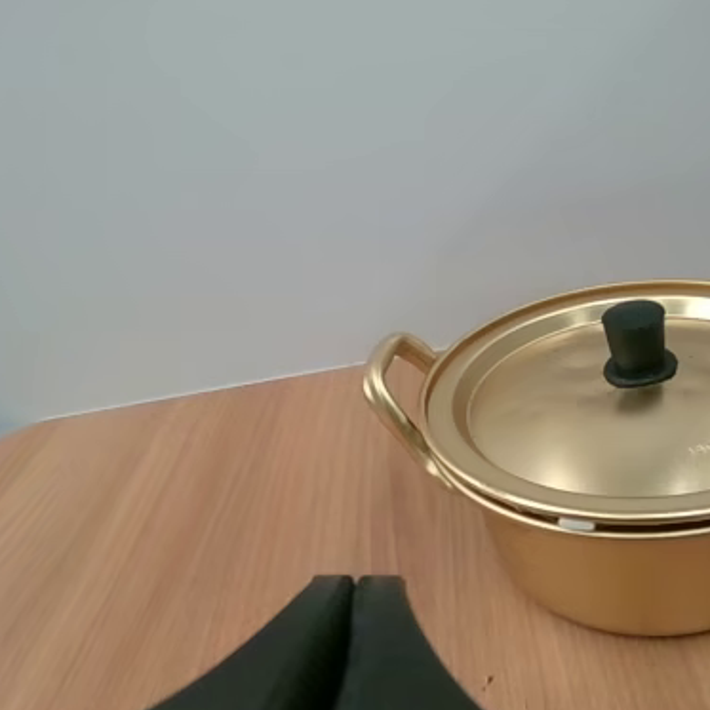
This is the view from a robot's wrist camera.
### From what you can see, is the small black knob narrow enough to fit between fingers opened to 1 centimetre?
No.

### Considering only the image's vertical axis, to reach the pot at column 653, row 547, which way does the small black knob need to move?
Down.

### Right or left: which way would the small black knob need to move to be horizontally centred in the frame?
Left.

